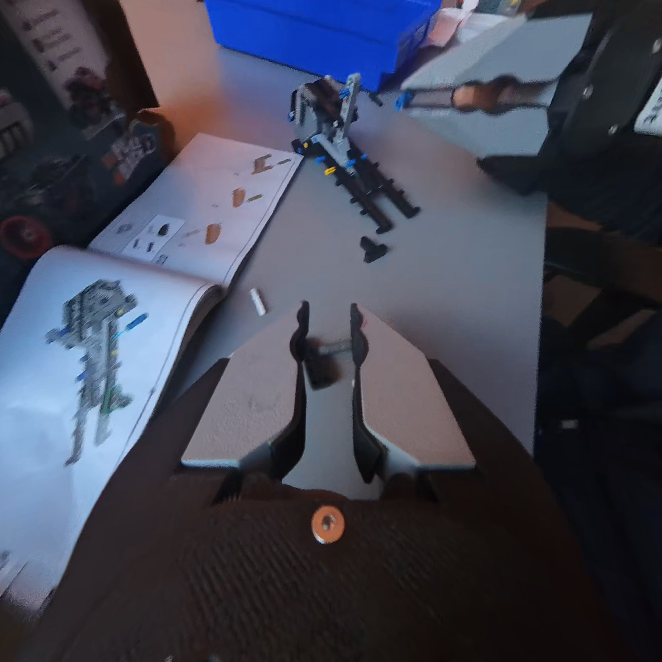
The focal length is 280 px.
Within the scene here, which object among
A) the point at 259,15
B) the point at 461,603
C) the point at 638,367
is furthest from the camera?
the point at 259,15

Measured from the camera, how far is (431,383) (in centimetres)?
8.5

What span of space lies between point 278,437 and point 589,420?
11.80 inches

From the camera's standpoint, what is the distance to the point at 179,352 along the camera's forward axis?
0.179 metres

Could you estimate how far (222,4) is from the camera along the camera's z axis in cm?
37.2

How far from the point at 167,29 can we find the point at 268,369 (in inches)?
25.37

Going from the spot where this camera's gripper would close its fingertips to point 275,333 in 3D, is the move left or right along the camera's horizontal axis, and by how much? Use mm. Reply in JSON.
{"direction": "left", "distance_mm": 21}

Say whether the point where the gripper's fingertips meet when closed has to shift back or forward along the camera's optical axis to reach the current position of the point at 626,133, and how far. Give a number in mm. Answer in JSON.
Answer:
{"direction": "forward", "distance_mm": 37}

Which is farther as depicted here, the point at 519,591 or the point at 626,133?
the point at 626,133

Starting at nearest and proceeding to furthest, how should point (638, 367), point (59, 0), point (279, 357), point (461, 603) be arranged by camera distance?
point (461, 603)
point (279, 357)
point (59, 0)
point (638, 367)

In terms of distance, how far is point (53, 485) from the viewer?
0.512 ft

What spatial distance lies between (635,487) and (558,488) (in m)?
0.047

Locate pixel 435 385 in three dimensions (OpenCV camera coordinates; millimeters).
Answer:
(32, 16, 84)

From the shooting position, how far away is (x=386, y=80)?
0.401m

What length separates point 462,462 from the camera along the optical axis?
2.51 inches

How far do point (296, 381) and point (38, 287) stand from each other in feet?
0.740

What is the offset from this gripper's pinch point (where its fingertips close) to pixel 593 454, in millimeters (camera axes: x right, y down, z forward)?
(210, 113, 70)

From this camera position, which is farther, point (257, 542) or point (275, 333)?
point (275, 333)

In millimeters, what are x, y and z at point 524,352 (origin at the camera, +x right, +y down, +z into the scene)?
(152, 17, 218)

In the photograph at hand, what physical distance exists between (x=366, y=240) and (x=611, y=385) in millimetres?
253

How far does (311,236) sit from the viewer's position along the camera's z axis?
25.9cm

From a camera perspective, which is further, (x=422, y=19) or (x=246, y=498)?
(x=422, y=19)

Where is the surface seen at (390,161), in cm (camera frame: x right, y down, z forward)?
(6.8, -19.4, 31.7)

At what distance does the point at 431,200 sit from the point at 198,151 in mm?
256

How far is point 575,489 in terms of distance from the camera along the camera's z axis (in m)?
0.217

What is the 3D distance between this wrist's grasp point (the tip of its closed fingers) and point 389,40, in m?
0.377

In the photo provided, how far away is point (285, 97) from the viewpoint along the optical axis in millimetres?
366
